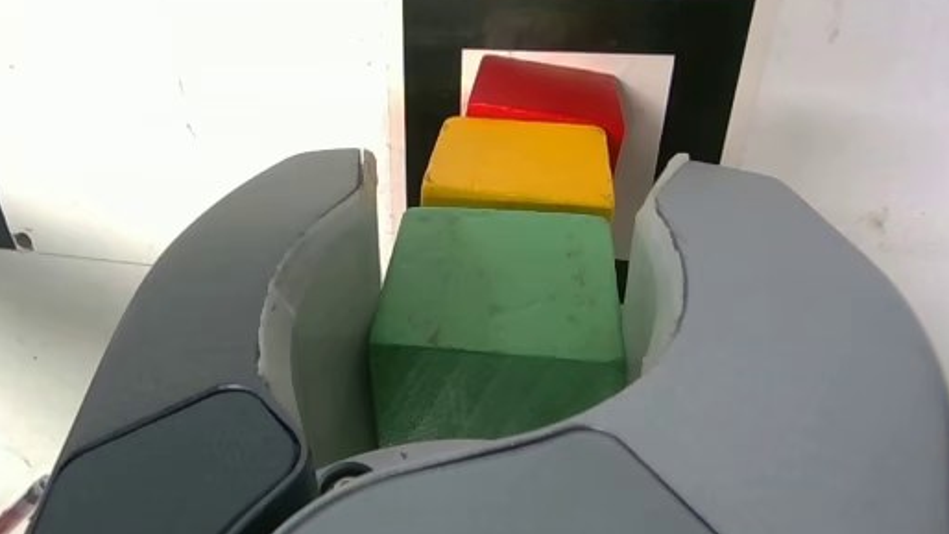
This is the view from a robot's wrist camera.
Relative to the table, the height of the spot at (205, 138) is 0 millimetres.
